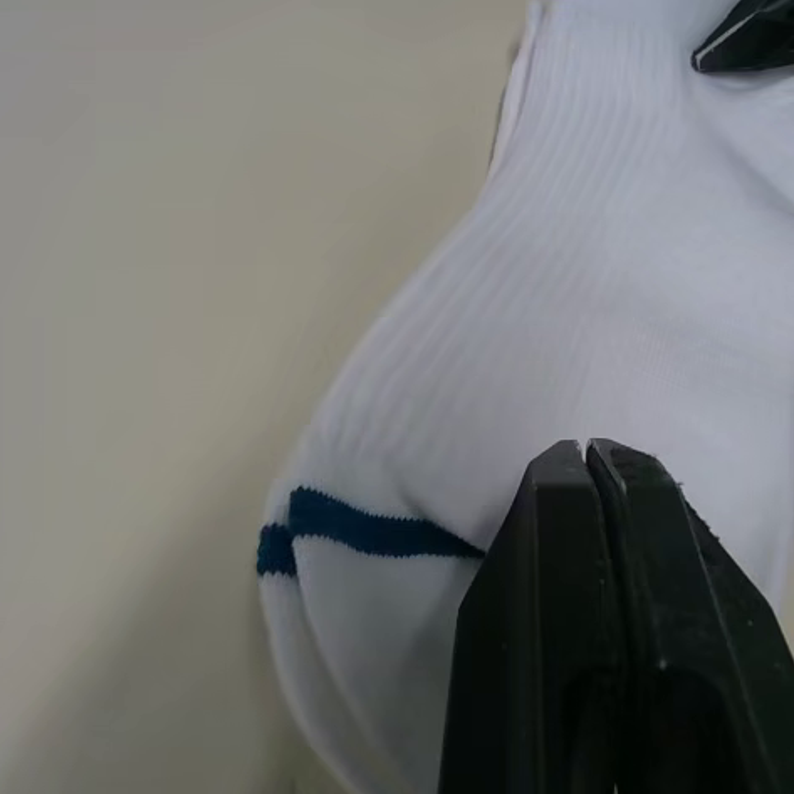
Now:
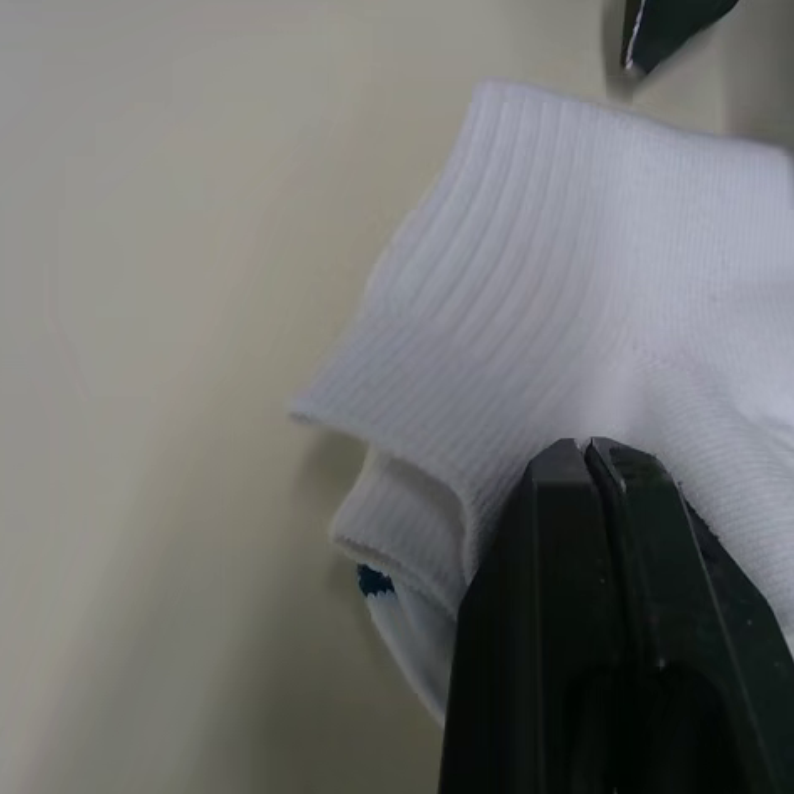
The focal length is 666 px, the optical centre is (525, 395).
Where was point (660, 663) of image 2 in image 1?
on the gripper
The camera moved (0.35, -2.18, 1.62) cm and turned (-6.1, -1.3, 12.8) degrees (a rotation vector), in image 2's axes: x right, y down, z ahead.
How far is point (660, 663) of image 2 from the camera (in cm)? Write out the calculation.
Same point in image 1: it moves with the camera, so can't triangulate
Estimated depth ≈ 5.5 cm
